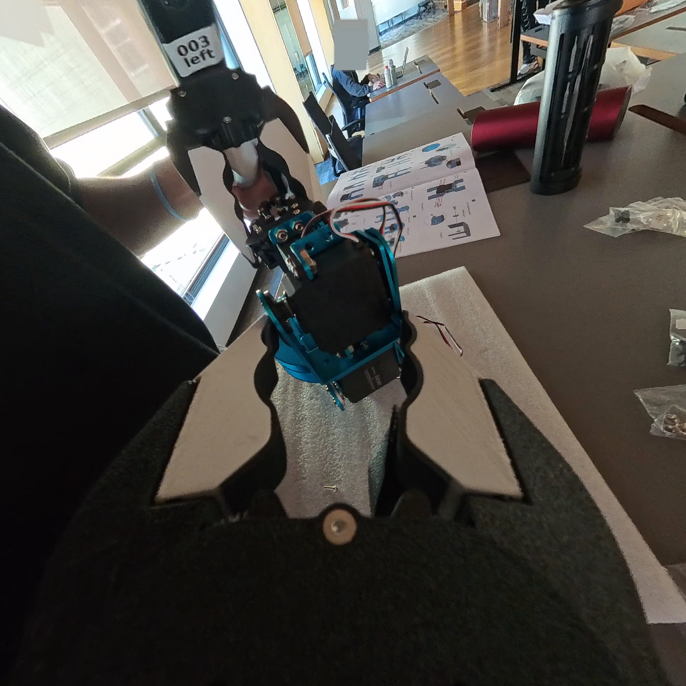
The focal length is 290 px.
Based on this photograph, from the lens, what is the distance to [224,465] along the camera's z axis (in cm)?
6.6

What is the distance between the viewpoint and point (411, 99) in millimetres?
2576

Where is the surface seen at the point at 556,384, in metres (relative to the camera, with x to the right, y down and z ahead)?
(0.173, 0.034, 0.233)

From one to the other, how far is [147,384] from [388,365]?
194 mm

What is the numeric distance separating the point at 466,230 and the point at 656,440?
0.311m

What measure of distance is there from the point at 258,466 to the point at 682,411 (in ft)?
0.903

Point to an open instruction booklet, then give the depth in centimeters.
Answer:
(445, 193), 48.0 centimeters

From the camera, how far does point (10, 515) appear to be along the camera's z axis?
0.511ft

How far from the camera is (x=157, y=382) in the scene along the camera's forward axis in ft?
0.792

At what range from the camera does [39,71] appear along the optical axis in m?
1.485

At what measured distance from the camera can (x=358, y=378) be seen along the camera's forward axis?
0.179 m

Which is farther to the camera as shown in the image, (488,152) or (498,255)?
(488,152)

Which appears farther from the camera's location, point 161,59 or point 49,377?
point 161,59

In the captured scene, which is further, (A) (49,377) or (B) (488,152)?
(B) (488,152)

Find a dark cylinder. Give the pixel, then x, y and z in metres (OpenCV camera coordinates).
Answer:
(568, 100), at (0.249, -0.268, 0.318)

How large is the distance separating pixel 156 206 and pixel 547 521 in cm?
42.8

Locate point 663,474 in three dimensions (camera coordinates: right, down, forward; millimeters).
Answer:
(198, 81, 178)

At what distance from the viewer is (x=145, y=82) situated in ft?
6.743

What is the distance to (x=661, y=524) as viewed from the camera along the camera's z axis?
16.5 cm
